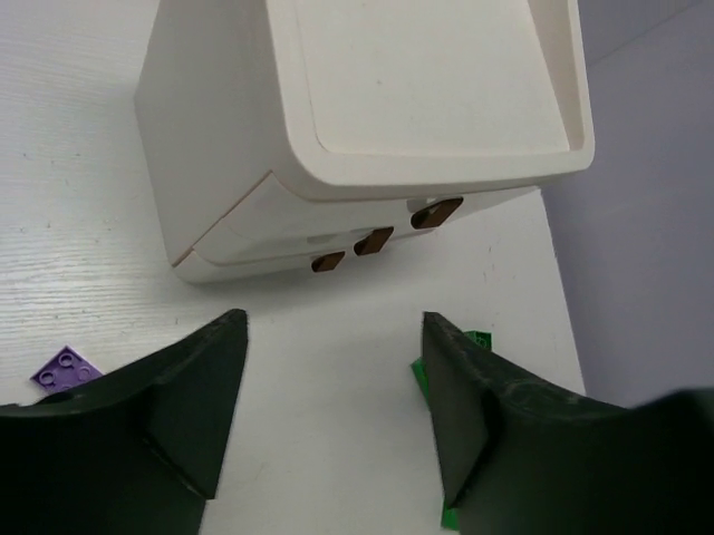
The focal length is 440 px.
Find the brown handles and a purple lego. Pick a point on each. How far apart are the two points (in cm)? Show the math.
Brown handles: pixel (374, 239), depth ≈ 36.3 cm
Purple lego: pixel (66, 369), depth ≈ 32.3 cm
Gap across the image ≈ 25.2 cm
Depth gap = 36.3 − 32.3 = 4.0 cm
Distance = √(gap across the image² + depth gap²) = √(25.2² + 4.0²) = 25.5 cm
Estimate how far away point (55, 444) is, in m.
0.05
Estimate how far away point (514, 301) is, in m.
0.65
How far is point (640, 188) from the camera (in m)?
0.67
